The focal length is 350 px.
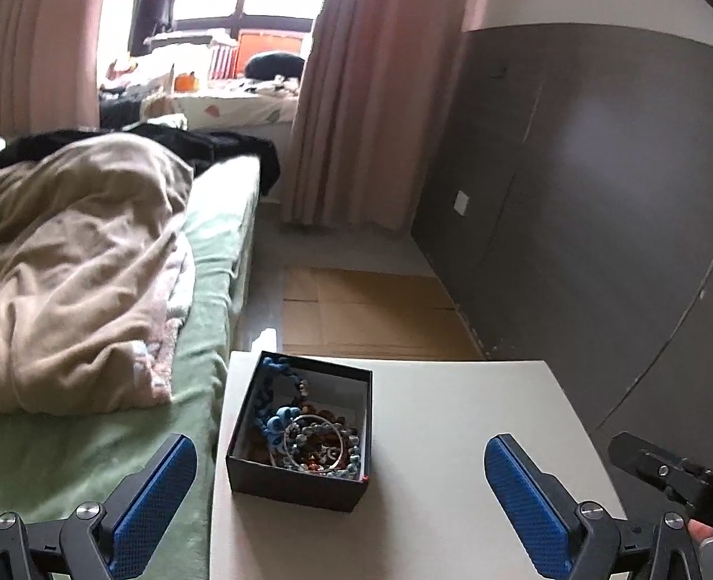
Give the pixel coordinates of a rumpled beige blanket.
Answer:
(39, 281)

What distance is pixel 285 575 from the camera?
0.598 feet

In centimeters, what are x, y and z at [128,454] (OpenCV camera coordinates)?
(-20.3, 14.0, 23.1)

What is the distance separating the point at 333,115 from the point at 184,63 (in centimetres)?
126.3

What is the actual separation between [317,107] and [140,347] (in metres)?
1.340

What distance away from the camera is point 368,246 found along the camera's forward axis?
1660mm

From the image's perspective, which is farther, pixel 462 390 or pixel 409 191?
pixel 409 191

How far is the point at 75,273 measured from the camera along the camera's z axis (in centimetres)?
31.0

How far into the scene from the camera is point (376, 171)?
5.200ft

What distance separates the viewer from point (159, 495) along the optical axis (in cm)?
7.0

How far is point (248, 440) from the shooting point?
0.253 m

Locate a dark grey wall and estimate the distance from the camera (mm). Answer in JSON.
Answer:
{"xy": [589, 198], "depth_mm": 729}

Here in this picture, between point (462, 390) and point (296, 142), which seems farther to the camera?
point (296, 142)

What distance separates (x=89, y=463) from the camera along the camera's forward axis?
20.7 centimetres

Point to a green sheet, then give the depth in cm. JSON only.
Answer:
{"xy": [56, 467], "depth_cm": 18.8}

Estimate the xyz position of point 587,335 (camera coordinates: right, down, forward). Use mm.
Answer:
(578, 92, 716)

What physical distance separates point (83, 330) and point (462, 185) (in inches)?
54.67

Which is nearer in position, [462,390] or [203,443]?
[203,443]

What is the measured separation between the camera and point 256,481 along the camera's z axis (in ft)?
0.708

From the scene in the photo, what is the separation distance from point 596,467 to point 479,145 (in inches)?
48.67
